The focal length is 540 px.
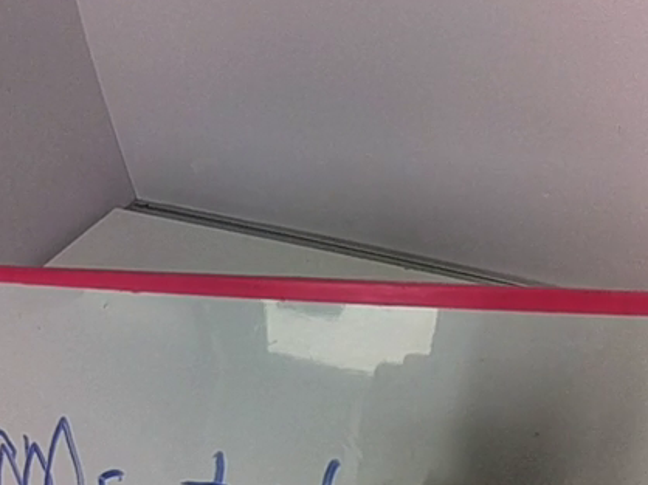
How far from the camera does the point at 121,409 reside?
0.152 metres

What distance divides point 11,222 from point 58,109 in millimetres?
165

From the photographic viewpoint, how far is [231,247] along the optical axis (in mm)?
648

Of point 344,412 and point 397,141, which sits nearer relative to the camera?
point 344,412

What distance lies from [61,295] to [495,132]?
41.0 centimetres

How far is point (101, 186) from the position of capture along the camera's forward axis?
0.753 metres

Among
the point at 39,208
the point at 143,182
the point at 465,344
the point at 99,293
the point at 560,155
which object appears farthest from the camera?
the point at 143,182

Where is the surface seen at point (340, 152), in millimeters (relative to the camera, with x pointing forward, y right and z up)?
(573, 17, 97)

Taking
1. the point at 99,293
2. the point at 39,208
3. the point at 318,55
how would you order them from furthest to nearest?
1. the point at 39,208
2. the point at 318,55
3. the point at 99,293

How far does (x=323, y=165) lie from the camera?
596 mm

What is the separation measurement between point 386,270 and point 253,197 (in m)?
0.215

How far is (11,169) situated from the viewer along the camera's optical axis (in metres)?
0.616

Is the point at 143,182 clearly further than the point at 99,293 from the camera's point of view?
Yes

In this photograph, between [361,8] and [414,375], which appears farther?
[361,8]

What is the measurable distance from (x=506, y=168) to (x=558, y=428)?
39.7cm

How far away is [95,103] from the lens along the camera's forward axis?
2.327 ft

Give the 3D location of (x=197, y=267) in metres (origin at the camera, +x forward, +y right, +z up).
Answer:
(0.620, -0.150, -0.028)

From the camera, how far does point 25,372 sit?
0.534 ft

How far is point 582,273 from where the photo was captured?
19.65 inches

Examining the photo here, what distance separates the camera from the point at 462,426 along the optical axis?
12.6 centimetres

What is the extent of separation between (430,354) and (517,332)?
0.88 inches

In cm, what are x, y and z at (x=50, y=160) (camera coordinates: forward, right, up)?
(66.6, -37.6, 11.7)

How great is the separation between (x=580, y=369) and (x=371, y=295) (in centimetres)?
5.6
